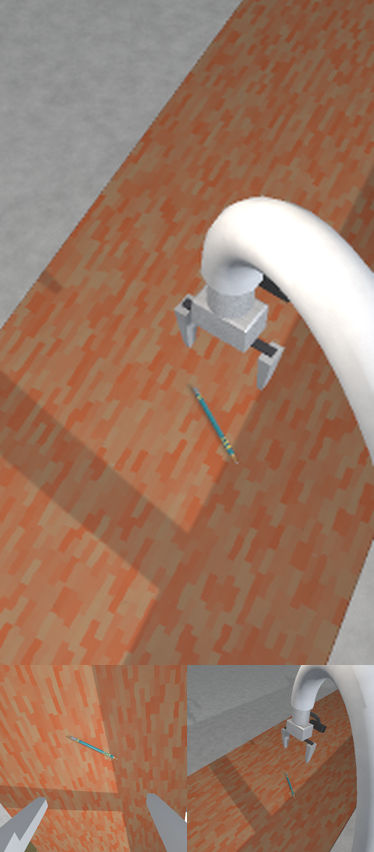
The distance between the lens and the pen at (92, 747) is 10.3 in.
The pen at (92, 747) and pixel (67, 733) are 2.9 in apart.
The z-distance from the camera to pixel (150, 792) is 11.9 in.
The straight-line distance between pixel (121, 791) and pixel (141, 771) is 3.7 in.
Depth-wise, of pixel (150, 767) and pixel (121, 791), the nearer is pixel (150, 767).
